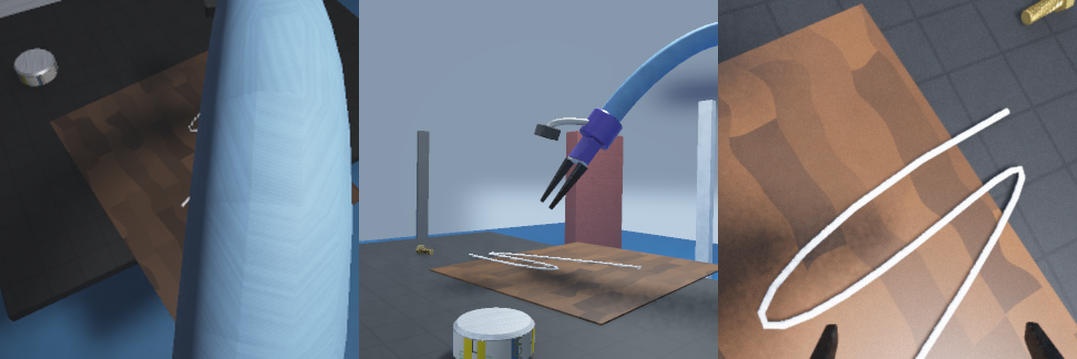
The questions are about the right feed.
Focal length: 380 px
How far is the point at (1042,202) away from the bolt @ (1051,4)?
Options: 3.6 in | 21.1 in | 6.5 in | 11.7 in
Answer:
6.5 in
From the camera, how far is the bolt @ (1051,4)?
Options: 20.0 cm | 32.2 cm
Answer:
32.2 cm
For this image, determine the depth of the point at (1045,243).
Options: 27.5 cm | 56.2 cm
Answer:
27.5 cm
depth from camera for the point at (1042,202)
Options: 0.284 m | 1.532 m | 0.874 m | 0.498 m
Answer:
0.284 m
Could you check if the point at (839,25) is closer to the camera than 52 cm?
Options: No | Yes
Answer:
Yes
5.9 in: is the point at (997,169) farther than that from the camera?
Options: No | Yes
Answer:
Yes
